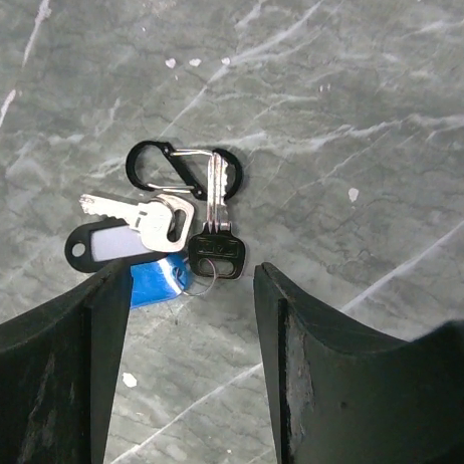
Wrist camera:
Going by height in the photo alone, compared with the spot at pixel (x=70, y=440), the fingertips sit higher.
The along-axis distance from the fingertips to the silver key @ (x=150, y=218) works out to 27 mm.
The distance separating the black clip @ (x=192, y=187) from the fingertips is 35 mm.
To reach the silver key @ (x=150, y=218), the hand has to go left.
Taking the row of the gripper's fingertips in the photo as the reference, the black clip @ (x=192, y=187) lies above it.
